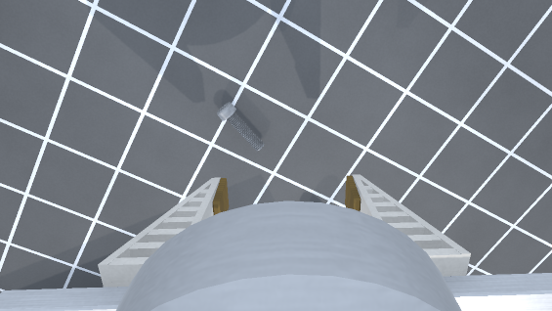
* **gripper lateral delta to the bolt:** left: 2.0cm
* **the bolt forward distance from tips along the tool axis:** 2.9cm
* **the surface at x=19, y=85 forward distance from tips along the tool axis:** 3.3cm
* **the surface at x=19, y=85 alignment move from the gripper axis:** left: 11.0cm and up: 3.2cm
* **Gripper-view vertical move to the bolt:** up
